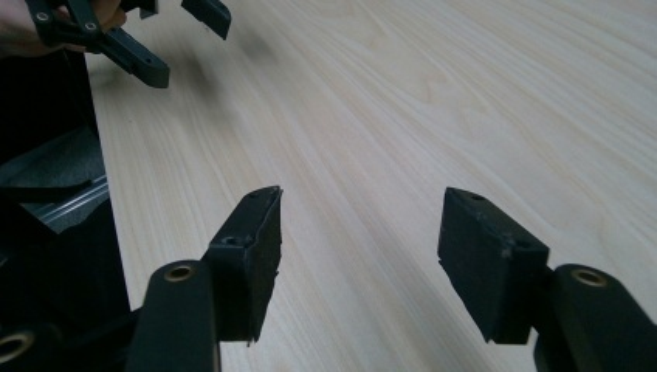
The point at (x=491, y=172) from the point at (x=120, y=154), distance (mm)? 281 millimeters
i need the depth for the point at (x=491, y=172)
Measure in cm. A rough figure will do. It's 20 centimeters away.
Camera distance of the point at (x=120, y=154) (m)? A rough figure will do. The camera is 0.28 meters from the point at (x=120, y=154).
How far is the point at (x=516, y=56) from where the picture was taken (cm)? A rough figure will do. Approximately 24 centimeters.
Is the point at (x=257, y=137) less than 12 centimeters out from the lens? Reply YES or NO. NO.
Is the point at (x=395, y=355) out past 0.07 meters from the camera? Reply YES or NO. YES.
